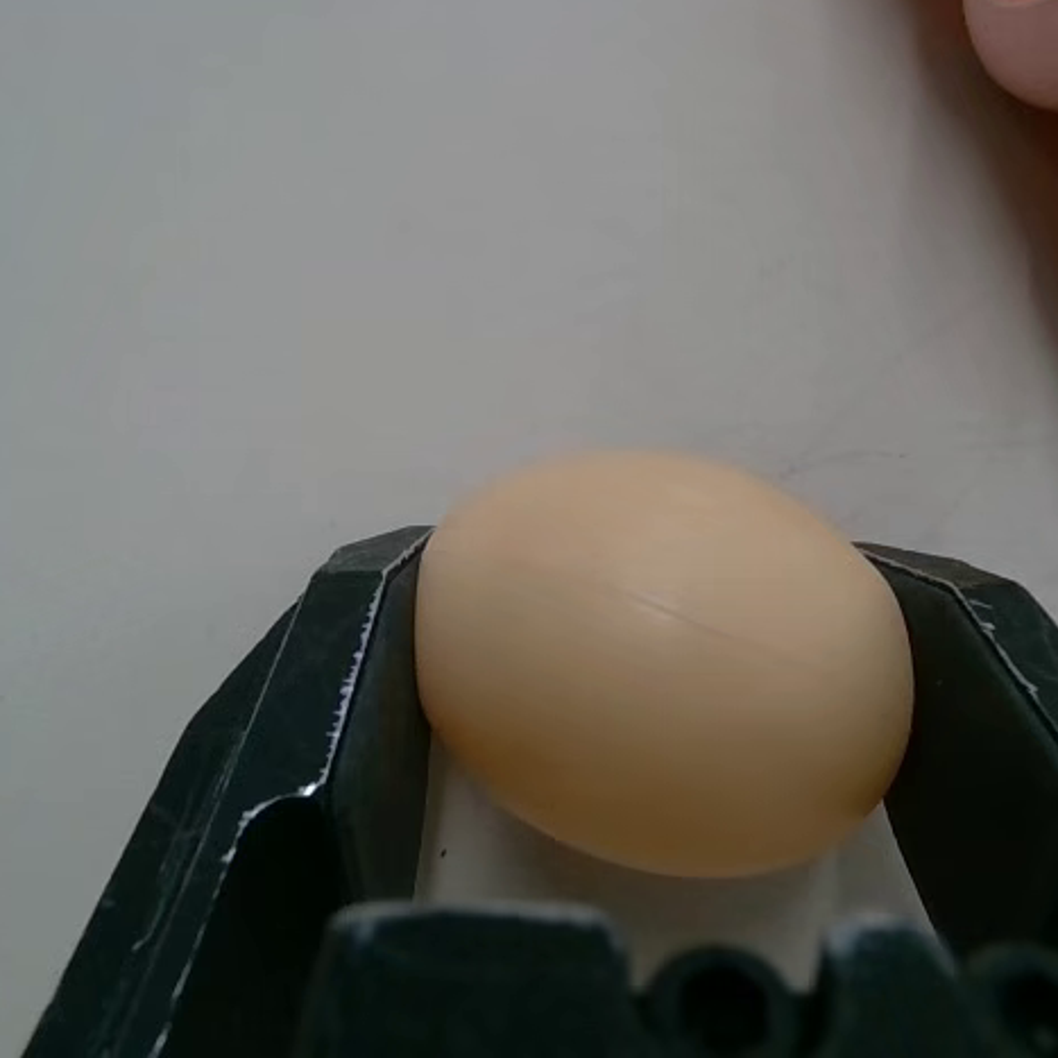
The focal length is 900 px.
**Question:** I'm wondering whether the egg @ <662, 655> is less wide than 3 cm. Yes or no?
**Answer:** no

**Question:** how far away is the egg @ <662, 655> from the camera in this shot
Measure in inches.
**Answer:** 2.8 in

